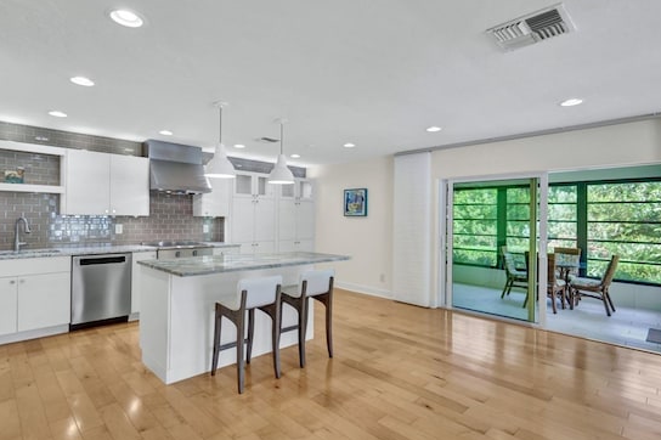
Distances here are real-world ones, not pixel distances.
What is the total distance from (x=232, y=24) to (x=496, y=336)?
4.16 m

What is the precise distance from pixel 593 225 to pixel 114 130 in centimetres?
762

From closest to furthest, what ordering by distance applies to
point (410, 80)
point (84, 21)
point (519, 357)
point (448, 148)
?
point (84, 21) < point (410, 80) < point (519, 357) < point (448, 148)

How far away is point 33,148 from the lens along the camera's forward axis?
3.99 m

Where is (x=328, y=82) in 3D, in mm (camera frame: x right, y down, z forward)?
(-21, -1102, 2893)

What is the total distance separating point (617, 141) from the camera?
408 cm

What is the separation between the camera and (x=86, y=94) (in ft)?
10.2

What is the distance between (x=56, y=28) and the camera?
205cm

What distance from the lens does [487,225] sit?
17.3 ft

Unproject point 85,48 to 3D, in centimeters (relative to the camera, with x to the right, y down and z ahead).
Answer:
(-160, -112, 227)

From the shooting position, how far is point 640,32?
7.22 feet

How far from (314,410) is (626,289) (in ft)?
19.8

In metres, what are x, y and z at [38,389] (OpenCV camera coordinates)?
(-2.26, 1.31, 2.60)

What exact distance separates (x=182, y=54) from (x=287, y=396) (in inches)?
101

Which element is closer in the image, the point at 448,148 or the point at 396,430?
the point at 396,430

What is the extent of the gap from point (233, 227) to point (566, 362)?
4.72 metres

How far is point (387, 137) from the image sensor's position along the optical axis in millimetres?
4879

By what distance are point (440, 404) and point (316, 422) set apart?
95 cm

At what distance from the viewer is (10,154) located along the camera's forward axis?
3.98m

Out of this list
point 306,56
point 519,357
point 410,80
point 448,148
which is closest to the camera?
point 306,56

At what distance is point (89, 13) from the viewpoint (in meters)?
1.90

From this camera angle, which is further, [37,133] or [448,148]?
[448,148]

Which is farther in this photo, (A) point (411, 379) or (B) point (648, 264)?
(B) point (648, 264)
